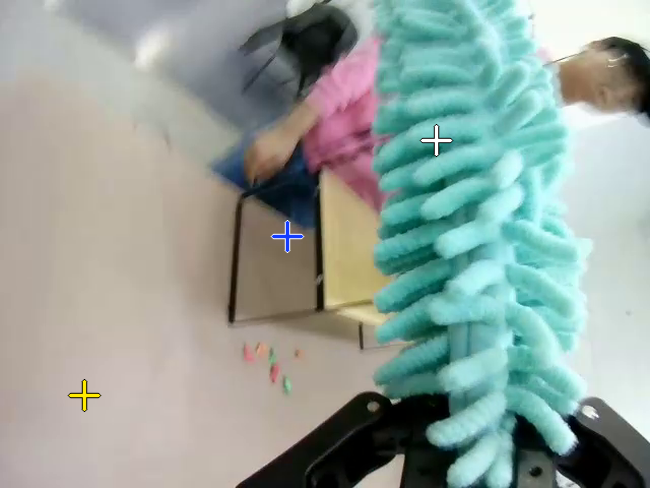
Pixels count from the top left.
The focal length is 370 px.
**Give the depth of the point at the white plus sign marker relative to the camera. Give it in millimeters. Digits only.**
106

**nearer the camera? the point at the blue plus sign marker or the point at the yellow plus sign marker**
point at the yellow plus sign marker

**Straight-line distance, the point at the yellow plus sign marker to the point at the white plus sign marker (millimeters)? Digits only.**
392

